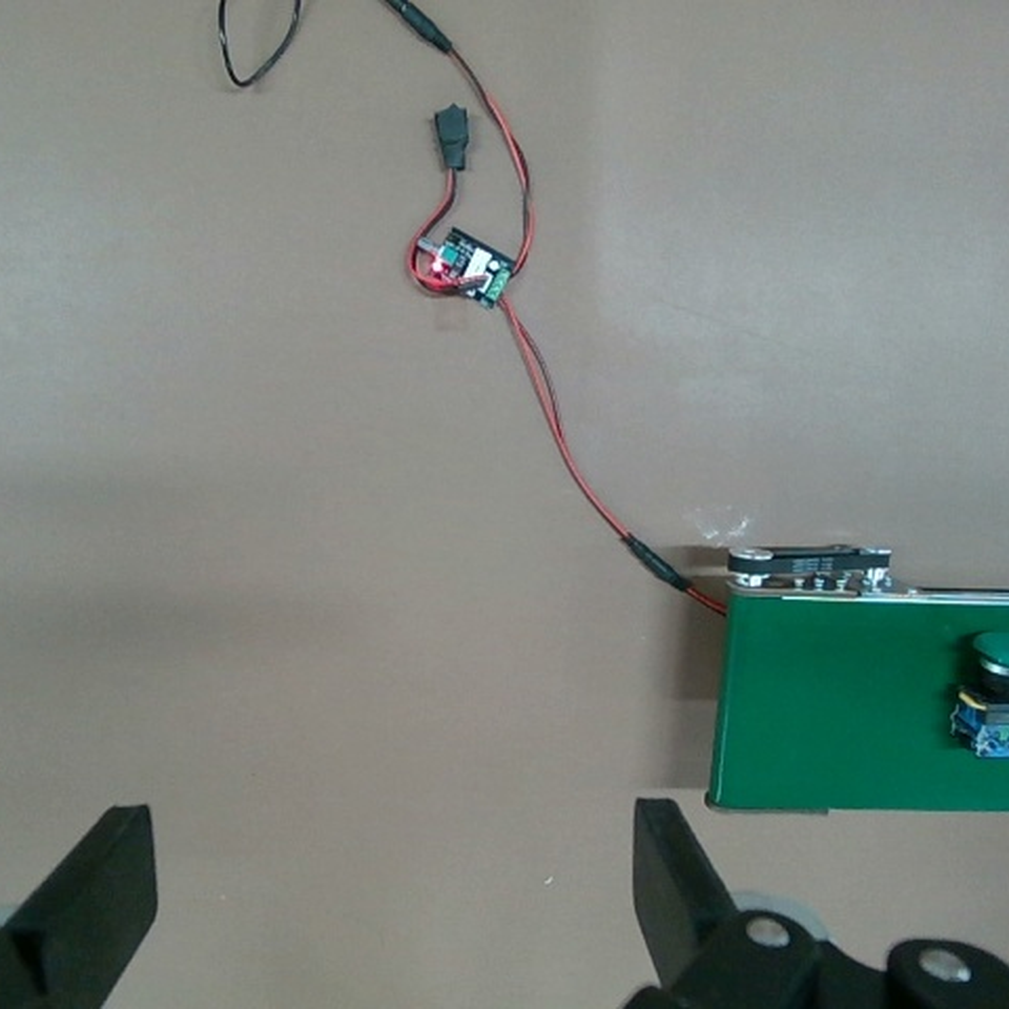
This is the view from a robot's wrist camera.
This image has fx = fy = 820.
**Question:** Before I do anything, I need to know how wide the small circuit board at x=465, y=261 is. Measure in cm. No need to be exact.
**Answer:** Best guess: 3 centimeters.

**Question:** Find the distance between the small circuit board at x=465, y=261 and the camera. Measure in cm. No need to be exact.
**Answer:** About 54 centimeters.

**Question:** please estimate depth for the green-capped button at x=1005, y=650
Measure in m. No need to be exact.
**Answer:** 0.53 meters from the camera.

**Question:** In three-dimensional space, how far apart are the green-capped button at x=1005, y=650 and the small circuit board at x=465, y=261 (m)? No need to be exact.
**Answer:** Close to 0.44 meters.

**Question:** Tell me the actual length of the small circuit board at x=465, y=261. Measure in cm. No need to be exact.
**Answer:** Somewhere around 5 centimeters.

